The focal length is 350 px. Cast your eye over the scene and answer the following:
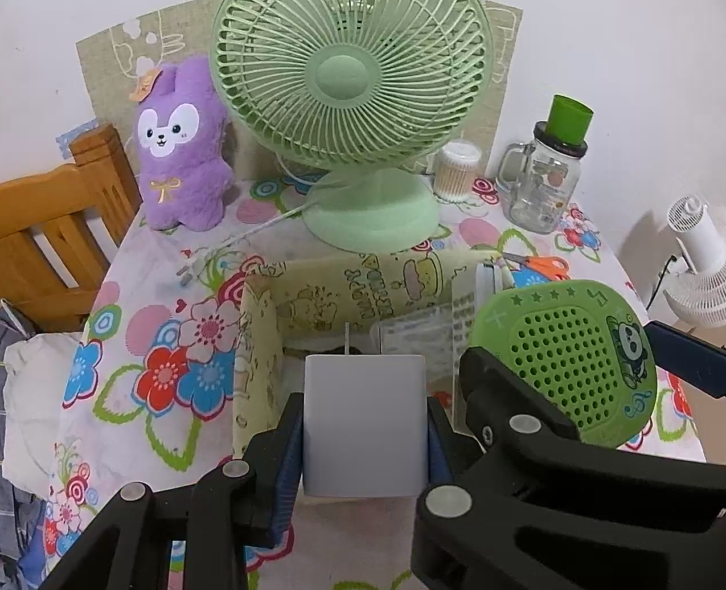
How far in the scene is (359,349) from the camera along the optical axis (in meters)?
0.303

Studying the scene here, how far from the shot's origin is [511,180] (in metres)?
0.430

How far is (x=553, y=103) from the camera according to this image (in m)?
0.320

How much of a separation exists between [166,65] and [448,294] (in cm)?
43.2

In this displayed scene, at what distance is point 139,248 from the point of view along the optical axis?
15.62 inches

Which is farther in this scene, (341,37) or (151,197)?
(151,197)

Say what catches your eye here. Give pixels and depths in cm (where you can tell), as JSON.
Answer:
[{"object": "yellow cartoon-print storage box", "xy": [266, 348], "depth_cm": 24.1}, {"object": "clear plastic case", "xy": [414, 334]}, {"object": "plain white box", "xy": [364, 425], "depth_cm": 9.7}]

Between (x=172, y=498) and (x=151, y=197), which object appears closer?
(x=172, y=498)

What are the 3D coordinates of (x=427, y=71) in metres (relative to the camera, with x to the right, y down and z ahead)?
(0.044, -0.153, 0.202)

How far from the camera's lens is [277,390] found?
258 mm

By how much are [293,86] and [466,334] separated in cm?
21.3

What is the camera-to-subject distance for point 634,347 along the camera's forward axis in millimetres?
116

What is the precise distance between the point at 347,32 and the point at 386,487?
243mm

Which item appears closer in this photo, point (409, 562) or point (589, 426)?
point (589, 426)

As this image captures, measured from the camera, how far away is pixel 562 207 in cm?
38.9

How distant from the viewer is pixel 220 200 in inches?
16.32

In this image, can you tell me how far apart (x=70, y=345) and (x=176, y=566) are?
0.369 metres

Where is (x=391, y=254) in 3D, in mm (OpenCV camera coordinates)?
(21, -30, 254)
